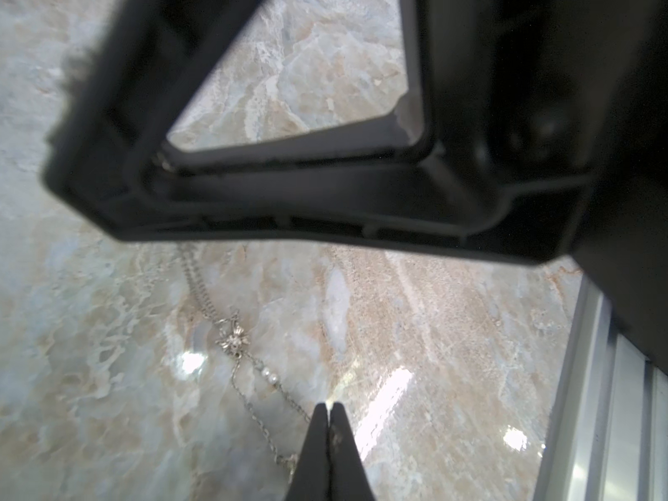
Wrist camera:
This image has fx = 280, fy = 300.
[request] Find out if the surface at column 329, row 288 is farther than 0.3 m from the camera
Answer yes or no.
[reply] No.
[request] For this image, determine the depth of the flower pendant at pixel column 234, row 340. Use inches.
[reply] 4.4 in.
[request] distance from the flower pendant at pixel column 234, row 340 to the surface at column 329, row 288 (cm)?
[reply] 4.8 cm.
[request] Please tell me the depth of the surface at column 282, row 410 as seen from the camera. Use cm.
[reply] 10.8 cm.
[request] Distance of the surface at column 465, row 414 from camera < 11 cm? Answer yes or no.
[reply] No.
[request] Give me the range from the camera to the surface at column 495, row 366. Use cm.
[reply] 14.9 cm.
